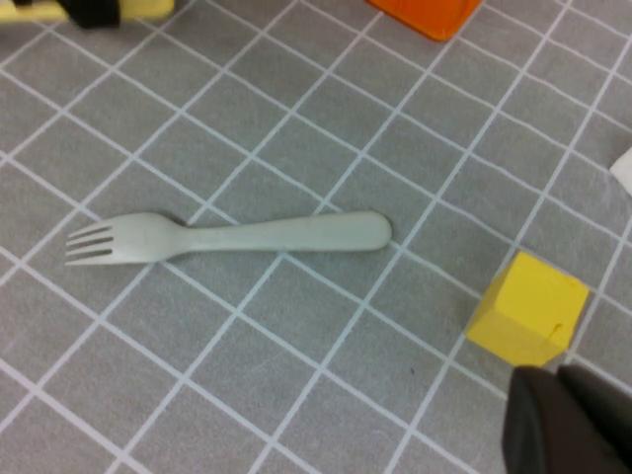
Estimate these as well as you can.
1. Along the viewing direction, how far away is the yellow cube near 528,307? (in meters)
0.260 meters
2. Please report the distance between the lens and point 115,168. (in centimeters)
30.6 centimeters
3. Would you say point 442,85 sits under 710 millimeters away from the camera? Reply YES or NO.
YES
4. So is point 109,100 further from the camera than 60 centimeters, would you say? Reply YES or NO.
NO
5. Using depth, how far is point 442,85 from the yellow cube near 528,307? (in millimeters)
160 millimeters
